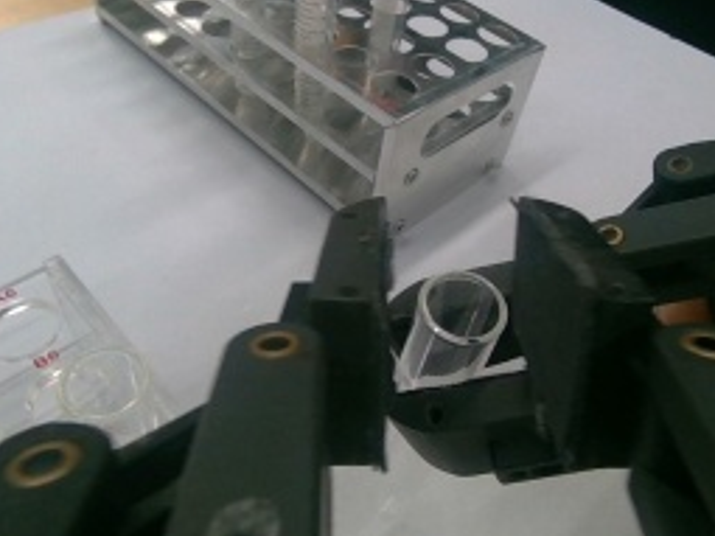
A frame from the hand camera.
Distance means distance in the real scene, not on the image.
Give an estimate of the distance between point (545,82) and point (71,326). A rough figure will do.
around 13 inches
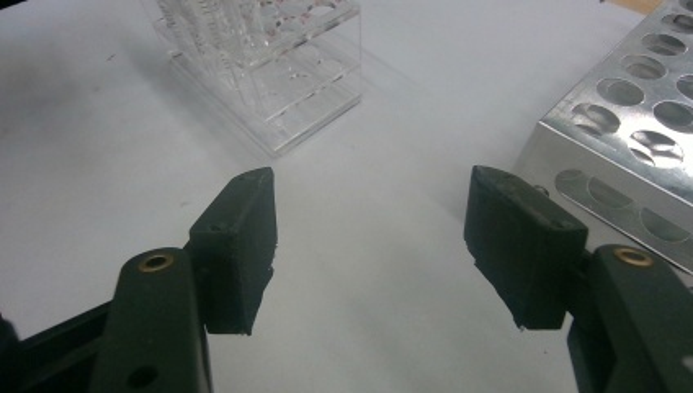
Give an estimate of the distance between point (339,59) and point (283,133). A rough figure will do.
around 3 inches
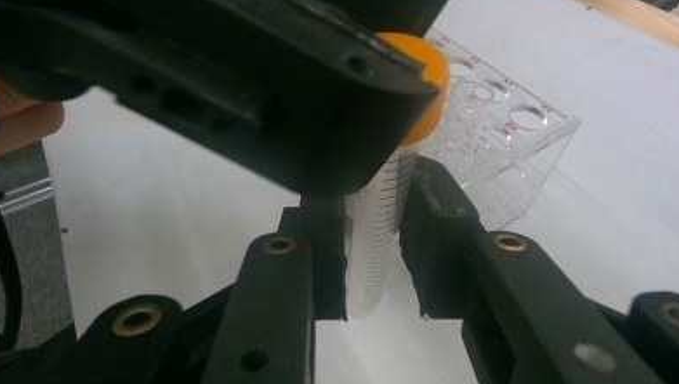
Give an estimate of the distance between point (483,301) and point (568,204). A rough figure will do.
around 8 inches
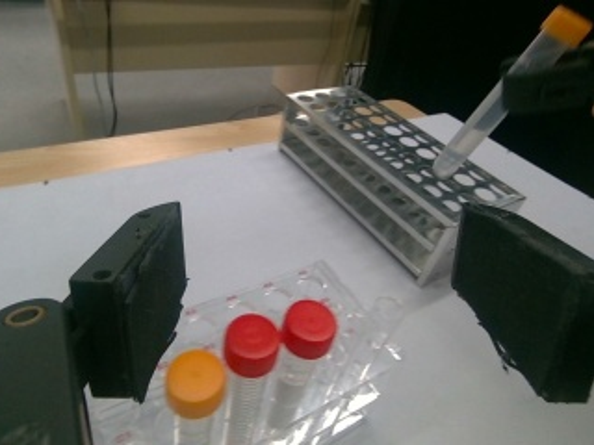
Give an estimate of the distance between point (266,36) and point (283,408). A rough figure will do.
around 65 inches
